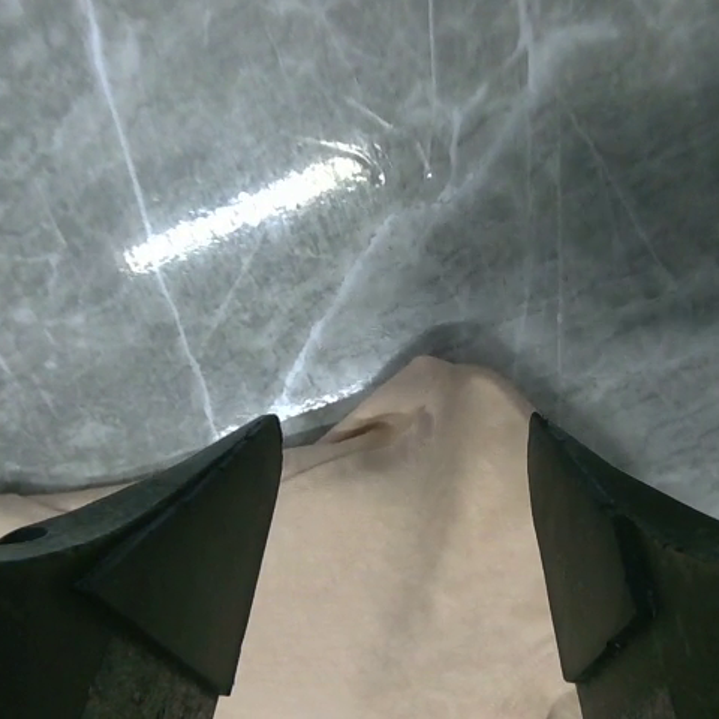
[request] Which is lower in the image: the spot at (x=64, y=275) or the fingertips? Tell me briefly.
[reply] In the image, the fingertips appear lower than the spot at (x=64, y=275).
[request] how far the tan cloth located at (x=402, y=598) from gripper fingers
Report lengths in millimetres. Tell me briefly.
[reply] 101 millimetres.
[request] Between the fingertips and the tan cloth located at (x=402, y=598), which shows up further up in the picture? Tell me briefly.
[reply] In the picture, the fingertips appear further up.
